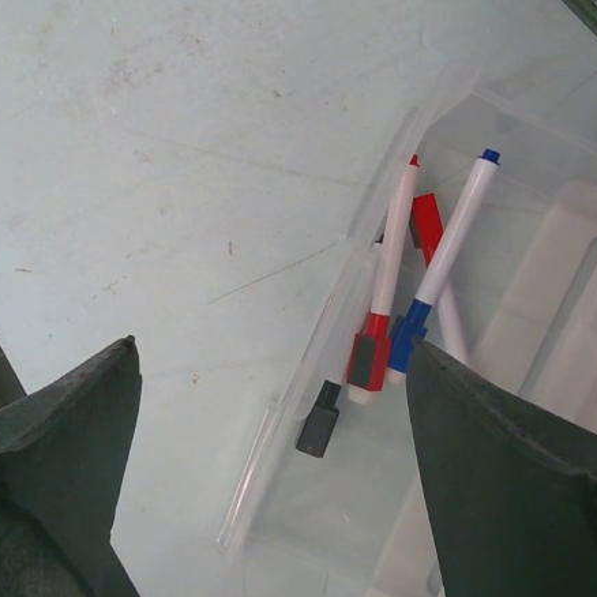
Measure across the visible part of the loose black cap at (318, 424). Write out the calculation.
Real size ~ 3.3 cm
Opposite edges: (308, 454), (334, 384)
Size in pixels = sqrt((334 - 308)**2 + (454 - 384)**2) = 75 px
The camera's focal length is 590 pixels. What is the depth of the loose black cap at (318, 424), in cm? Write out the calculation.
Depth = focal length * real size / size in pixels = 590 * 3.3 / 75 = 26.0 cm
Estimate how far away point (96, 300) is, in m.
0.271
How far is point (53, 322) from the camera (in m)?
0.269
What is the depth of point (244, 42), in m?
0.275
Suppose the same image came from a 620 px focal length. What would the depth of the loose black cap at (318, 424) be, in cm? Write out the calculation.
Depth = focal length * real size / size in pixels = 620 * 3.3 / 75 = 27.3 cm
